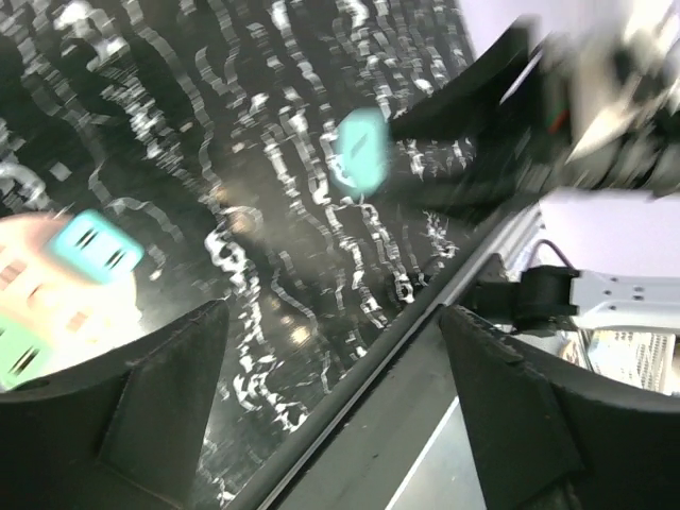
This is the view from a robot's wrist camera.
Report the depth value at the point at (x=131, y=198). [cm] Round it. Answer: 31
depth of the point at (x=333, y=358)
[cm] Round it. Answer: 44
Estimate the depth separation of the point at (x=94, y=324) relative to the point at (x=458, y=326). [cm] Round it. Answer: 13
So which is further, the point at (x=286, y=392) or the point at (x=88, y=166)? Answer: point at (x=286, y=392)
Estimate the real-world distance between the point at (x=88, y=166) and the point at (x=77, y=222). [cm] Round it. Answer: 9
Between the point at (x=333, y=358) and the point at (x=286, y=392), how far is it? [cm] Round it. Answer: 6
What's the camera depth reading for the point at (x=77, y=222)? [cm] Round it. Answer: 22
